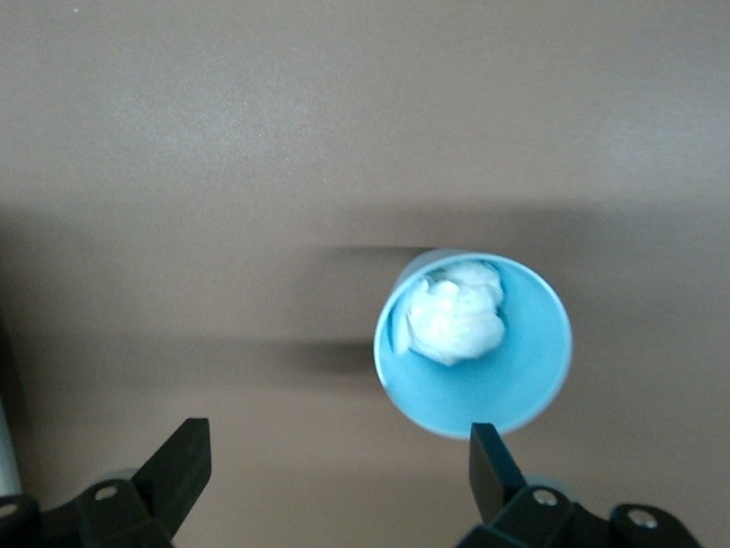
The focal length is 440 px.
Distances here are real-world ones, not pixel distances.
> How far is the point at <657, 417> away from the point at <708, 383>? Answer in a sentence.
A straight line from the point at <657, 417> to the point at <708, 383> would be 35mm long.
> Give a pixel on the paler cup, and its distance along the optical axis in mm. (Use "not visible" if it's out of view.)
<473, 344>, 221mm
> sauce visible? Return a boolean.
false
